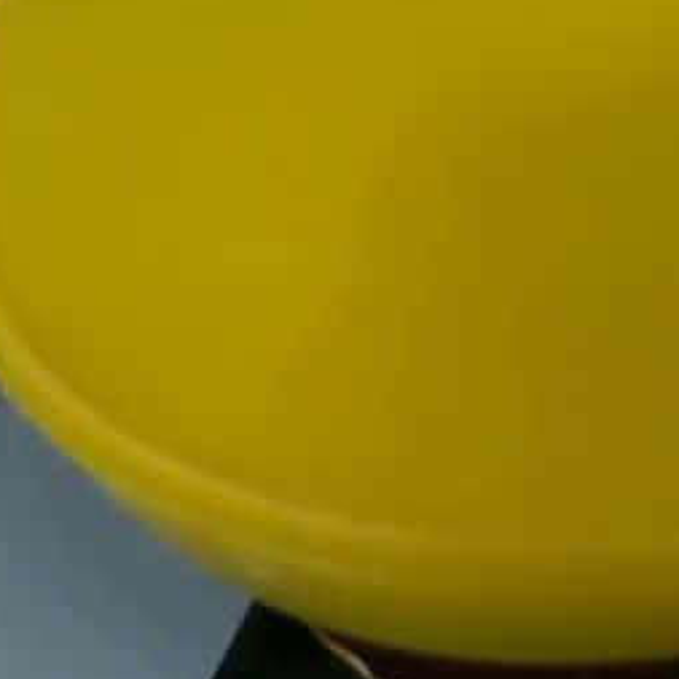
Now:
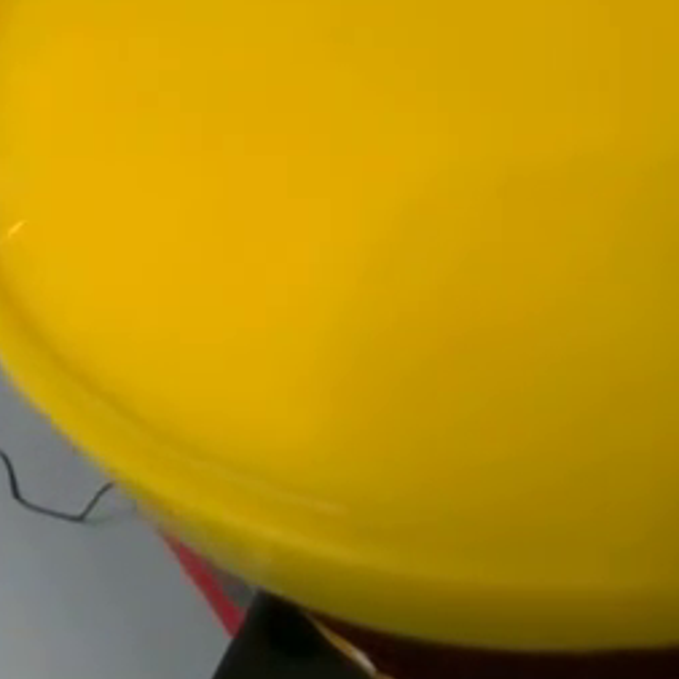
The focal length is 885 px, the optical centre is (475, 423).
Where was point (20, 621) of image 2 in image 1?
out of view
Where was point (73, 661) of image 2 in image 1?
[23, 517]
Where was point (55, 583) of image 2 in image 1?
out of view
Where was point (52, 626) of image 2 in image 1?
out of view
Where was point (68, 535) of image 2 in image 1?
out of view
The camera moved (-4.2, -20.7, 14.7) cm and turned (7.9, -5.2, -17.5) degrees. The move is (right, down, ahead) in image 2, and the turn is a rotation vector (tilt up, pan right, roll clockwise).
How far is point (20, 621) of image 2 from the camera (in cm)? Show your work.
Same point in image 1: out of view, so can't triangulate
Depth by eye ≈ 131.4 cm
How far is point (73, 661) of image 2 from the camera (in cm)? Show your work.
Same point in image 1: (23, 517)
Lens distortion: small
Without the rotation = (23, 517) rotated by (-7.9, 5.2, 17.5) degrees = (89, 508)
Shift in y = 508 - 661 = -153 px
Pixels from centre = 508 - 423 = 85 px
Depth = (focal length · move down - pixels from centre · move ahead) / shift = (885 · (-20.7) - 85 · 14.7) / (-153) = (-18319.5 - 1249.5) / (-153) = -19569 / (-153) = 127.9 cm
